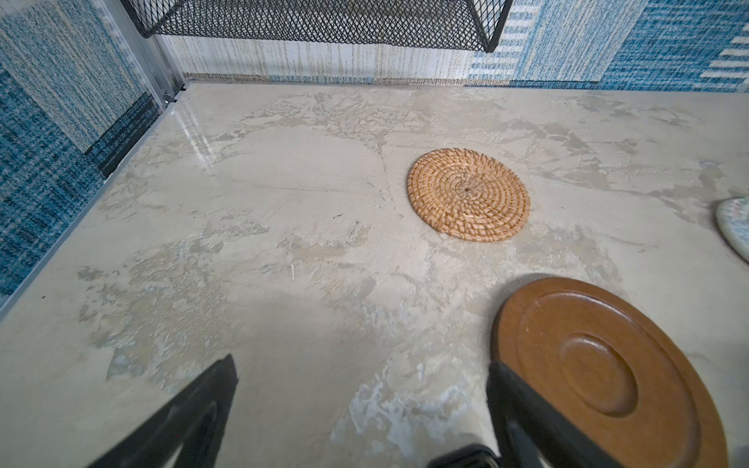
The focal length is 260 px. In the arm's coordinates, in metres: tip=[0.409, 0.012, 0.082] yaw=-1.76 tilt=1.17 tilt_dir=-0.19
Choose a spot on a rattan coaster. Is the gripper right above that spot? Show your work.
Rattan coaster: pixel (469, 197)
Spot straight below the gripper: (357, 407)
Offset right in the picture ≈ 0.101 m
Offset up in the picture ≈ 0.145 m
Picture right, in the arm's axes = (cos(yaw), sin(yaw)) = (cos(-1.76), sin(-1.76)) = (-0.188, -0.982)
Picture up, in the arm's axes = (-sin(yaw), cos(yaw)) = (0.982, -0.188)
Move = offset right * picture right + offset up * picture up = 0.101 * (-0.188, -0.982) + 0.145 * (0.982, -0.188) = (0.123, -0.126) m
New position = tip + move = (0.409, 0.012) + (0.123, -0.126) = (0.532, -0.114) m
Length of the move = sqrt(0.123^2 + (-0.126)^2) = 0.176 m
Lined up (within 0.02 m)? 0.176 >= 0.02, so no
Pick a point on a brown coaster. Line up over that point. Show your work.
Brown coaster: pixel (581, 345)
Spot straight below the gripper: (357, 407)
Offset right in the picture ≈ 0.137 m
Offset up in the picture ≈ 0.027 m
Picture right, in the arm's axes = (cos(yaw), sin(yaw)) = (cos(-1.76), sin(-1.76)) = (-0.188, -0.982)
Picture up, in the arm's axes = (-sin(yaw), cos(yaw)) = (0.982, -0.188)
Move = offset right * picture right + offset up * picture up = 0.137 * (-0.188, -0.982) + 0.027 * (0.982, -0.188) = (0.001, -0.140) m
New position = tip + move = (0.409, 0.012) + (0.001, -0.140) = (0.410, -0.128) m
Length of the move = sqrt(0.001^2 + (-0.140)^2) = 0.140 m
Lined up before the move (within 0.02 m)? 0.140 >= 0.02, so no
